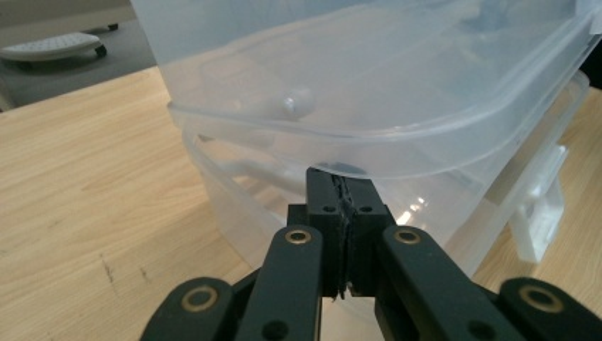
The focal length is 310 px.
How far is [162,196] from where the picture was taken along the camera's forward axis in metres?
0.291

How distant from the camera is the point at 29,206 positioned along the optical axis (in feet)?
0.899

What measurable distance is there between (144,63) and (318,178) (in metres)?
1.820

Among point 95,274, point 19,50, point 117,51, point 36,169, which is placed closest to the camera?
point 95,274

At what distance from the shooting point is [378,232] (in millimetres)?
81

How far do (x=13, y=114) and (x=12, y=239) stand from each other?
19.1 centimetres

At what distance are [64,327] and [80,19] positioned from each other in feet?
4.290

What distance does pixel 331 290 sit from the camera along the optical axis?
0.269 ft

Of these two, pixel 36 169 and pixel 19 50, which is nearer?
pixel 36 169

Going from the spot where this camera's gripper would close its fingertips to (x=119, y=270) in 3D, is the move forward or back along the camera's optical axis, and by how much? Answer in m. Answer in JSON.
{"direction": "forward", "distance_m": 0.125}

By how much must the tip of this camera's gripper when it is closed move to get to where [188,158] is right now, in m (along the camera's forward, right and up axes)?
(0.213, -0.130, 0.020)

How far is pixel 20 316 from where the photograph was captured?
213 millimetres

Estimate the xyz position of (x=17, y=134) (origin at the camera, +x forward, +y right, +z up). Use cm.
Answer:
(33.8, -31.4, 4.0)

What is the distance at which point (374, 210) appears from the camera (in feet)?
0.267

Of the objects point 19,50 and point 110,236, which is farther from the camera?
point 19,50

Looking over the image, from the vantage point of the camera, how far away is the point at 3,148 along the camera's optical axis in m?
0.322

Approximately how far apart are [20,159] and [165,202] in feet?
0.549

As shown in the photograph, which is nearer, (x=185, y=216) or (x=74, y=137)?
(x=185, y=216)

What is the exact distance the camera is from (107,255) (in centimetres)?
24.7

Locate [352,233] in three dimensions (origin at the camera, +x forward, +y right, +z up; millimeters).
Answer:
(81, 13, -17)

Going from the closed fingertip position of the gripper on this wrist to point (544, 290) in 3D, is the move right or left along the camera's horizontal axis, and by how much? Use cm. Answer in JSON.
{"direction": "right", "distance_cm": 3.5}

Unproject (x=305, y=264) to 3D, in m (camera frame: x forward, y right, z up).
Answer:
(0.064, 0.001, -0.020)

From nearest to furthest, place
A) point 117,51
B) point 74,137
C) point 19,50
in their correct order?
point 74,137
point 19,50
point 117,51

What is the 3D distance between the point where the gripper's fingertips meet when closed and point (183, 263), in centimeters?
18.1

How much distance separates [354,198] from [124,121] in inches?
14.25

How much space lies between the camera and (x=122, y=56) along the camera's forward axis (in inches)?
65.22

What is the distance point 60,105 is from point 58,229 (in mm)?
197
